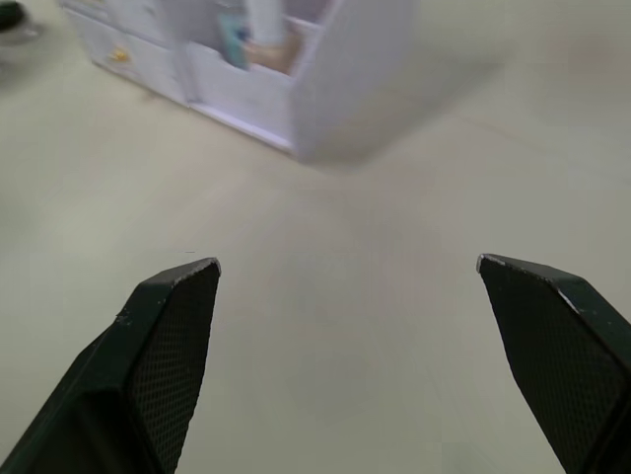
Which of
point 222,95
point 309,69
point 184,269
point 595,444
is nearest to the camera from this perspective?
point 595,444

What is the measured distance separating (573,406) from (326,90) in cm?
26.1

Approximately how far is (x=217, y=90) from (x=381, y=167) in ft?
0.470

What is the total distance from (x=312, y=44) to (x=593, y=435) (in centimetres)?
24.6

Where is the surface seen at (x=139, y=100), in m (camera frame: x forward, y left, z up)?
(0.362, 0.165, 0.124)

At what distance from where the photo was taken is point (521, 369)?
0.082m

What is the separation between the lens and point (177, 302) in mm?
73

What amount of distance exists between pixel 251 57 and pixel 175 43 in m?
0.065

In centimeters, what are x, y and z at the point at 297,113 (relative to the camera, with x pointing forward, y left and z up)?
(26.9, 1.3, 8.3)

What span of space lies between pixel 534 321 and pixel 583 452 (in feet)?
0.075

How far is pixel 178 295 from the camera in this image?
7.4 centimetres

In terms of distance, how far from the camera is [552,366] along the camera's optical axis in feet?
0.234

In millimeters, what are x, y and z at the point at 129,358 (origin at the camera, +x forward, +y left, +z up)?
(57, 28, -19)

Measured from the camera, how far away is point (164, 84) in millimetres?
338

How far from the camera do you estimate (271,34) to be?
256 millimetres

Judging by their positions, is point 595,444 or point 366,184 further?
point 366,184

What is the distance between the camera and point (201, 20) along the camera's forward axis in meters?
0.299

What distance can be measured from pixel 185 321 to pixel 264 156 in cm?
24.6

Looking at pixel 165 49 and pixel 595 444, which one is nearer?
pixel 595 444

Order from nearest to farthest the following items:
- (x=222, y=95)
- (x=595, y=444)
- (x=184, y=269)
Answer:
(x=595, y=444) < (x=184, y=269) < (x=222, y=95)

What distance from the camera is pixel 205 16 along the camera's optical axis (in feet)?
0.986

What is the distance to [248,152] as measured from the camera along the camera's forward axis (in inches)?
12.28
